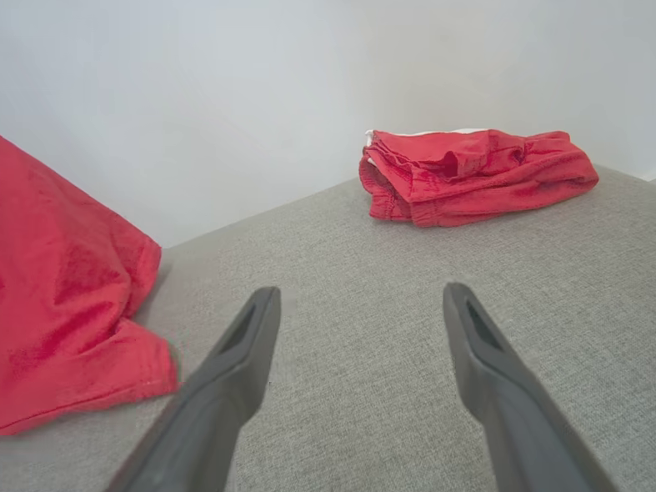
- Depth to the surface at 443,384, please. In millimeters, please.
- Approximately 185 mm
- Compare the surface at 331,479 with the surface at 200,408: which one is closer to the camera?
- The surface at 200,408
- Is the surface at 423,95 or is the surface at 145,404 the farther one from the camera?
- The surface at 423,95
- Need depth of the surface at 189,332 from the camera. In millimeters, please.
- Approximately 281 mm
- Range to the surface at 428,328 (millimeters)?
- Approximately 217 mm
